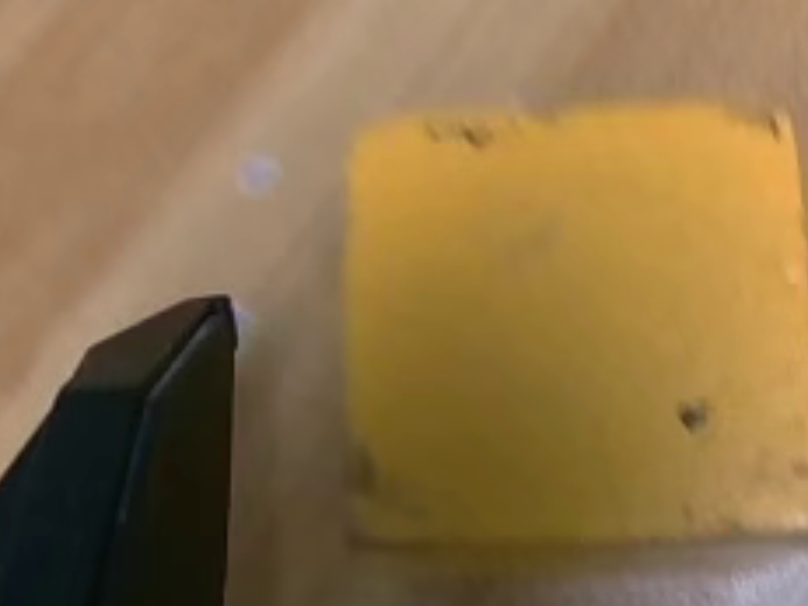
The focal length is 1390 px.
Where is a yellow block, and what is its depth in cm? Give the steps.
Pixel: (578, 334)
Endpoints: (575, 111), (593, 545)
Size in pixels = √((593 − 575)² + (545 − 111)²) = 434 px
Actual size ≈ 3.7 cm
Distance = focal length × actual size / size in pixels = 1390 × 3.7 / 434 = 11.9 cm
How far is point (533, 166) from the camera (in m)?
0.119
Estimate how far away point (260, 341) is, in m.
0.156
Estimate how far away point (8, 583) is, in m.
0.083
